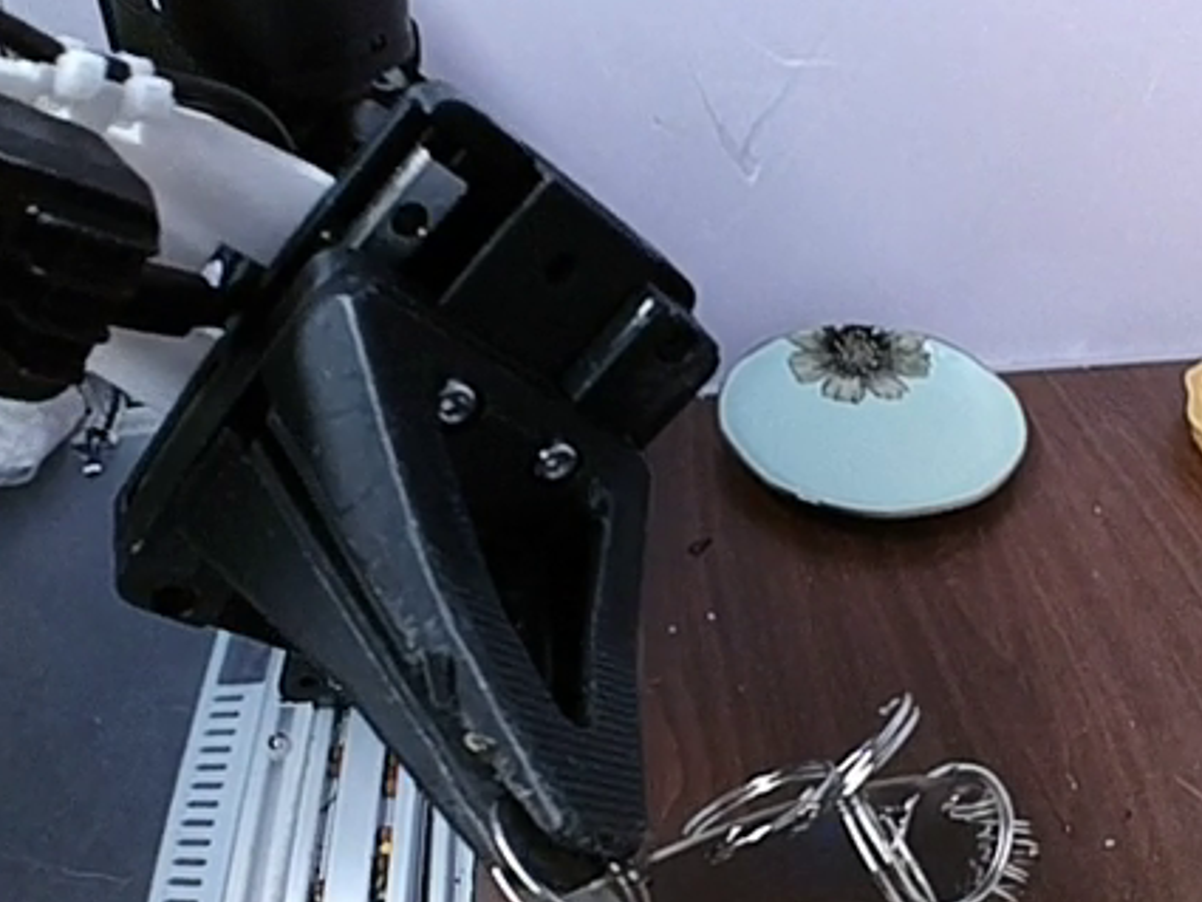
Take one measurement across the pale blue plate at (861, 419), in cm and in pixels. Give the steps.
Real size ≈ 19.4 cm
Edges: (723, 398), (1025, 446)
Size in the image = √((1025 − 723)² + (446 − 398)²) = 306 px
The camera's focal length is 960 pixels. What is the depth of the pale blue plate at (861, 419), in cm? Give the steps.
Depth = focal length × real size ÷ size in the image = 960 × 19.4 ÷ 306 = 60.9 cm
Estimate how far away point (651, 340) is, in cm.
15.8
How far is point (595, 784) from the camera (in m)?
0.106
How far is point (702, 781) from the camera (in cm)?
42.6
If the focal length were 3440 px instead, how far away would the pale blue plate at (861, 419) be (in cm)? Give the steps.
Depth = focal length × real size ÷ size in the image = 3440 × 19.4 ÷ 306 = 218.1 cm
